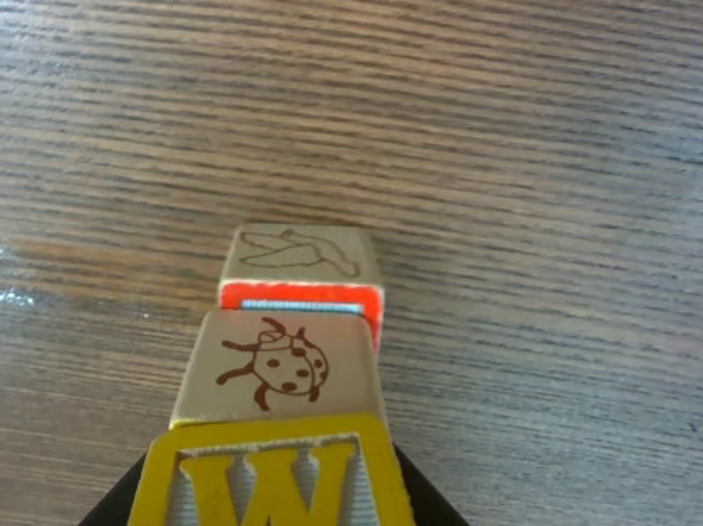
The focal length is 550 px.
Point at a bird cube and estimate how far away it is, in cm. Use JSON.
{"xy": [299, 265], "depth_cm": 10.3}
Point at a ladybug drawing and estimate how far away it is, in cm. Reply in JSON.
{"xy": [287, 365], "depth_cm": 8.4}
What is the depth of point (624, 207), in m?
0.120
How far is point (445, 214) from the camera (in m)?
0.123
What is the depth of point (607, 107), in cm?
11.2
